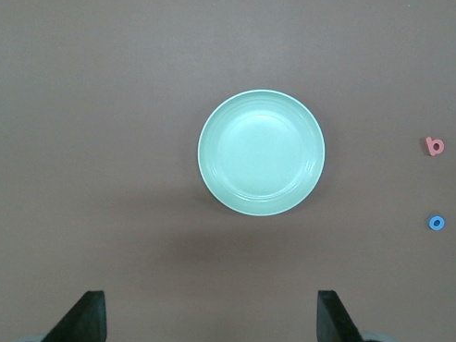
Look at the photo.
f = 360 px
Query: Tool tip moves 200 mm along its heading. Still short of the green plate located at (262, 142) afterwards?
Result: Yes
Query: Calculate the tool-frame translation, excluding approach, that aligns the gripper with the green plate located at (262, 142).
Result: Right 5.3 cm, up 5.8 cm
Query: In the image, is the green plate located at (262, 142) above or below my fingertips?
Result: Above
